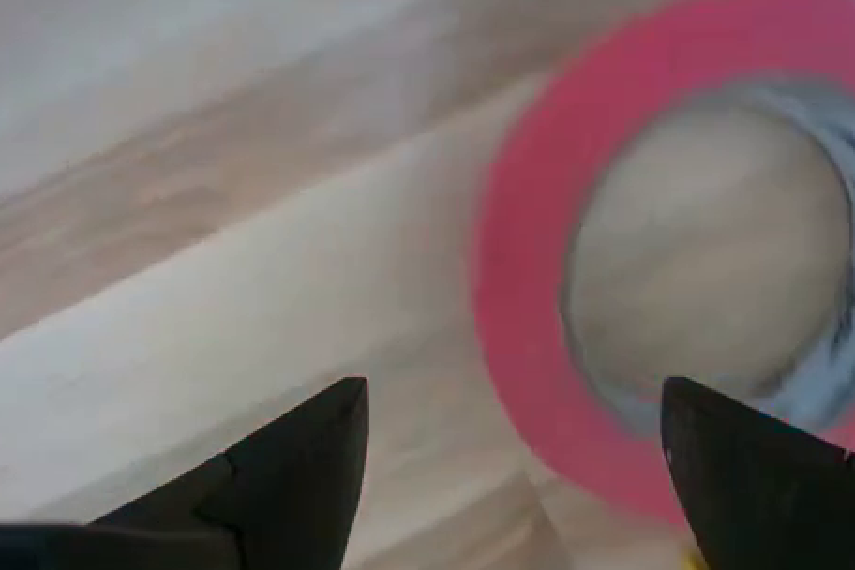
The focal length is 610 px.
(1) how about the pink tape roll, up or down from the tool axis in the gripper cam? Answer in JSON.
Solution: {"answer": "up"}
(2) Suppose you drive the end effector forward by 17 millimetres. Would you still come up short of the pink tape roll? Answer in JSON.
Solution: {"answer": true}
(3) Is the pink tape roll found on the right side of the jaws from the camera's view? Answer in JSON.
Solution: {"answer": true}
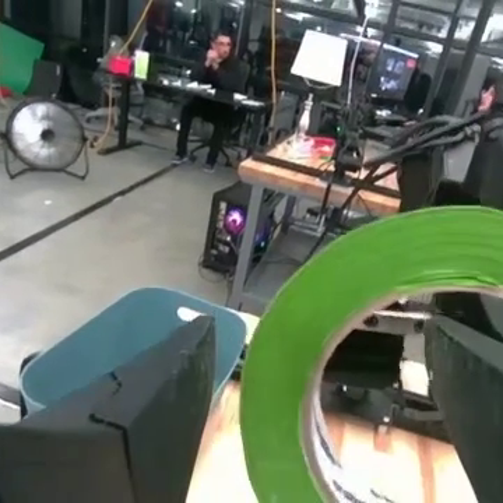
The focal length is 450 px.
(4) how about the green tape roll, up or down from the tool axis in the gripper cam? Answer in JSON.
Solution: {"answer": "up"}
(5) Is the green tape roll found on the right side of the jaws from the camera's view? Answer in JSON.
Solution: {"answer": true}
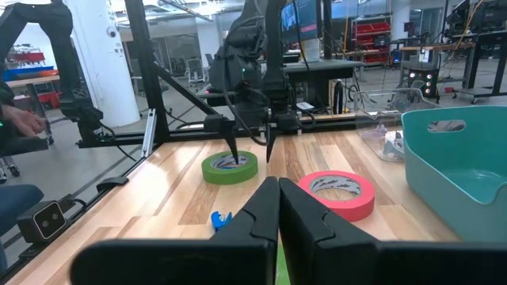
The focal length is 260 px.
(6) how about the pink tape roll at (354,209), up or down from the tool axis in the gripper cam? Answer in JSON.
Solution: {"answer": "down"}
(7) Is the green tape roll at (224,172) found on the right side of the jaws from the camera's view? Answer in JSON.
Solution: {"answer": false}
